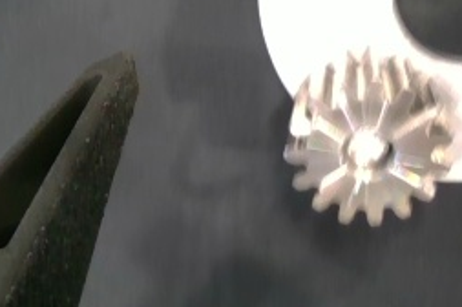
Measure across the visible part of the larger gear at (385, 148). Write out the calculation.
Physical span ≈ 5.2 cm
Endpoints: (294, 97), (440, 180)
Span in pixels = √((440 − 294)² + (180 − 97)²) = 168 px
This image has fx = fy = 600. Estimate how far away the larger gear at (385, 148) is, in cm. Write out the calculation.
Distance = focal length × physical span / span in pixels = 600 × 5.2 / 168 = 18.6 cm
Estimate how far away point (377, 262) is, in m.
0.242
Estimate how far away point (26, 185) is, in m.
0.089
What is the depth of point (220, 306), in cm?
25.8
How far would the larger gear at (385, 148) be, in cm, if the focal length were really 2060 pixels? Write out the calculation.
Distance = focal length × physical span / span in pixels = 2060 × 5.2 / 168 = 63.8 cm
